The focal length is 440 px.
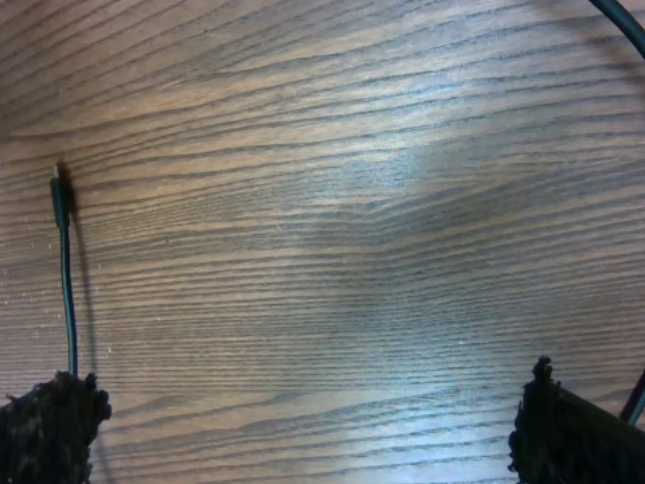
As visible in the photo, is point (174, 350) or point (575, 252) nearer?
point (575, 252)

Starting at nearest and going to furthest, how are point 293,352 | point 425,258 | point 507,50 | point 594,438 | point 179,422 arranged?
point 594,438 → point 507,50 → point 425,258 → point 293,352 → point 179,422

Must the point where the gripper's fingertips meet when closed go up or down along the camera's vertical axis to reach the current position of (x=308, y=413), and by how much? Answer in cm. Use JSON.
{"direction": "down", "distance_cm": 5.5}

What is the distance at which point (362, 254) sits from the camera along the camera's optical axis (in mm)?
202

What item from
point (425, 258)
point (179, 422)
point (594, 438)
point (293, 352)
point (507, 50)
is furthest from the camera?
point (179, 422)

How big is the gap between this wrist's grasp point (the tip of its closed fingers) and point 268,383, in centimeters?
14.3

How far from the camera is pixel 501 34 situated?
170mm

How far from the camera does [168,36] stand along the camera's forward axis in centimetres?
20.5

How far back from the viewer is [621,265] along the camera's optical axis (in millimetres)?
175

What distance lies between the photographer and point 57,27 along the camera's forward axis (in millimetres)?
220

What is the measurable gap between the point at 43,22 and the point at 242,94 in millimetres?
119

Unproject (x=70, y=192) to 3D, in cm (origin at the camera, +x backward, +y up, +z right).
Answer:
(-23.8, 2.7, -14.0)

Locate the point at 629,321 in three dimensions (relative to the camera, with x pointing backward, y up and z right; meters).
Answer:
(-0.179, -0.033, 0.125)

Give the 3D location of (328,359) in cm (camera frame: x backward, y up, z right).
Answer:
(-21.7, -5.8, 0.3)

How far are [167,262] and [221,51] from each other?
11.0 cm

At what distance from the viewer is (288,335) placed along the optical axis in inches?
8.69

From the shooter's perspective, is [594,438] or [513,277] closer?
[594,438]

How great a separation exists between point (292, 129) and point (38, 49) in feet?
0.49

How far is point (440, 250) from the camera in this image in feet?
0.63

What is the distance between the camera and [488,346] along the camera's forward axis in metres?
0.20

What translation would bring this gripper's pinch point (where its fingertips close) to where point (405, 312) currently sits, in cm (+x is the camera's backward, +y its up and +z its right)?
(-10.7, 0.2, 4.1)

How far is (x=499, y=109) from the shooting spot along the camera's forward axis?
0.18 m

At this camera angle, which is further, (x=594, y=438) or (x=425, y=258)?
(x=425, y=258)

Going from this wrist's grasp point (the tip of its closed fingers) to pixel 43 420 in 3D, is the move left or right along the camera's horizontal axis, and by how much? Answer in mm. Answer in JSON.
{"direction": "left", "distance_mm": 46}

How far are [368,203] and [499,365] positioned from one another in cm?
9.2

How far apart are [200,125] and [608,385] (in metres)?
0.22

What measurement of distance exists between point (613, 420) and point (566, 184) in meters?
0.12
